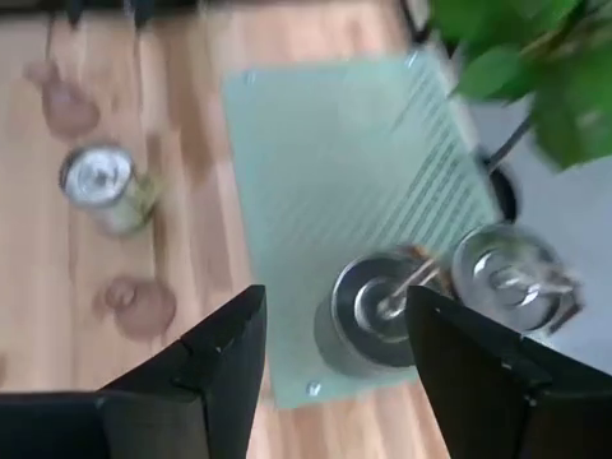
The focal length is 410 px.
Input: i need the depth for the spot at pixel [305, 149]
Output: approx. 56.0 cm
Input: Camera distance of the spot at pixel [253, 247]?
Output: approx. 50.8 cm
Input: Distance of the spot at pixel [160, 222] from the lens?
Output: approx. 50.9 cm
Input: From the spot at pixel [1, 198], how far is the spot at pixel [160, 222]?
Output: approx. 20.0 cm
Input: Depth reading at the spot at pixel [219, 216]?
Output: approx. 51.8 cm
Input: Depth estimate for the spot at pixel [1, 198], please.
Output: approx. 50.5 cm
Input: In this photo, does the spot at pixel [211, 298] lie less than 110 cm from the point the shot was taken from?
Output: yes
